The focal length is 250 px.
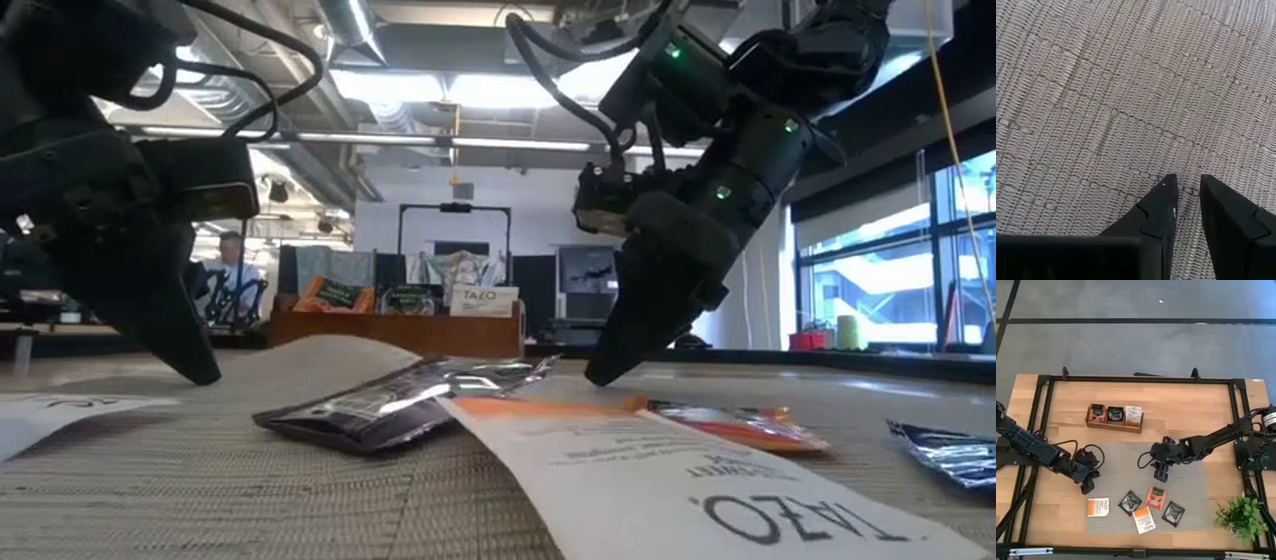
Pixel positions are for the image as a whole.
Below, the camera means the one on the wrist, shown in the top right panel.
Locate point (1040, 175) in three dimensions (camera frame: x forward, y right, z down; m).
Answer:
(0.089, -0.032, 0.012)

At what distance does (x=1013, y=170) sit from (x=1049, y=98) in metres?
0.031

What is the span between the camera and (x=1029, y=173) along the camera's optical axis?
0.089 meters

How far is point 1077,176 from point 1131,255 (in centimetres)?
5.9

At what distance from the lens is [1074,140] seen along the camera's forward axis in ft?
0.332

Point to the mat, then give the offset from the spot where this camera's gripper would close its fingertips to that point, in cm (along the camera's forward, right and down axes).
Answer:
[1138, 93], offset (0.0, -1.8, -4.0)

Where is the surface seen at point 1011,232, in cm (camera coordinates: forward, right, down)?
(8.4, -4.0, 3.0)

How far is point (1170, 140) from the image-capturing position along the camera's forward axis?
0.096 metres

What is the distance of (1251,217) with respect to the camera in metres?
0.064

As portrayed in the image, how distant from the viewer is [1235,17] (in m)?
0.123

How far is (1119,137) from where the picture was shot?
0.341 ft

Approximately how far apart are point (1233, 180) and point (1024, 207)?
0.248 ft

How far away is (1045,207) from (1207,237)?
5.4 cm

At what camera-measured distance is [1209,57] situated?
117 mm

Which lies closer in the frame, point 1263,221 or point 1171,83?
point 1263,221

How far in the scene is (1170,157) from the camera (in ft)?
0.310

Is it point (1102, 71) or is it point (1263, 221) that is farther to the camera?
point (1102, 71)

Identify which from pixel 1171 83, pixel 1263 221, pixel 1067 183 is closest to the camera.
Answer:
pixel 1263 221
